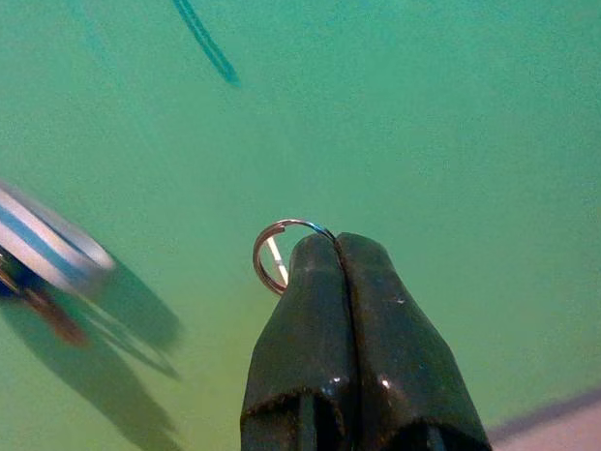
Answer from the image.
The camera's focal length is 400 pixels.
Tell me the distance from the viewpoint to the surface at [548, 381]. Answer in inches. Answer in JSON. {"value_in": 8.4}
Please tell me the depth of the surface at [46, 430] as seen from the camera. Answer in inches. Answer in JSON. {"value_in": 7.0}
How far back from the lens is the surface at [370, 252] (inches)? Answer in JSON. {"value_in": 3.3}
Tell me the distance from the viewpoint to the surface at [402, 298]. Answer in inches. Answer in JSON. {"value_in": 2.7}
Depth to the surface at [392, 324], please. Answer in inches. Answer in JSON. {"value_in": 2.5}
Could you estimate how far the surface at [339, 287] is from the camera (inches)? Answer in JSON. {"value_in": 2.8}
Estimate depth: the surface at [343, 290]. Answer in inches. Answer in JSON. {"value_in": 2.8}
